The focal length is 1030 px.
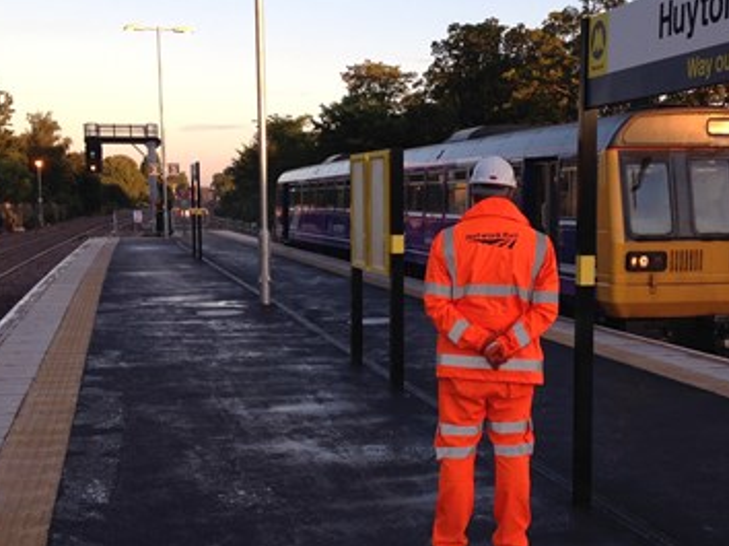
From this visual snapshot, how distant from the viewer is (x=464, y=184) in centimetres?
1896

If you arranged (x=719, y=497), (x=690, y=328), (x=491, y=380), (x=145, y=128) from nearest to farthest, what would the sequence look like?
1. (x=491, y=380)
2. (x=719, y=497)
3. (x=690, y=328)
4. (x=145, y=128)

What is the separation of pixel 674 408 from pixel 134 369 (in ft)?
17.7

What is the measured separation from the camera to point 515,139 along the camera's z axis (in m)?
17.1

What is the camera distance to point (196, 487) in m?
6.10

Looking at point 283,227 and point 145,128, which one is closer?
point 283,227

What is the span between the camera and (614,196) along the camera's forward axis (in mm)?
12179

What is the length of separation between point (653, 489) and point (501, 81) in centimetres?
5248

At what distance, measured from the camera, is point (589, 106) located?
5654mm

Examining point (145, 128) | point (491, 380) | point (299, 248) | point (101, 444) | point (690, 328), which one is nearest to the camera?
point (491, 380)

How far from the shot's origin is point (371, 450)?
22.7 ft

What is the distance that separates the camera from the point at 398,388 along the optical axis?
30.2 ft

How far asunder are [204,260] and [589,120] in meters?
26.2

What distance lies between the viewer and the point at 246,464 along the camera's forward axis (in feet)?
21.7

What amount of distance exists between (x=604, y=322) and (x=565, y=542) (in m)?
9.38

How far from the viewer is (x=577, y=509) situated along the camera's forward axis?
5425 mm

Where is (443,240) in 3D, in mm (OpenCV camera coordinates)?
(362, -150, 4677)

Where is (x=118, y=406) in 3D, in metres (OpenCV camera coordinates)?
(-2.00, 1.10, 8.62)

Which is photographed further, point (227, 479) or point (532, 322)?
point (227, 479)

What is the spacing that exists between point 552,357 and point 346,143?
5336 cm

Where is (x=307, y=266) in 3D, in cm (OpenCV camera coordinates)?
(-150, -16, 2797)

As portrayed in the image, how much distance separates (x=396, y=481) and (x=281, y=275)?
19.1 m

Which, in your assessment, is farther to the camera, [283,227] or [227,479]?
[283,227]
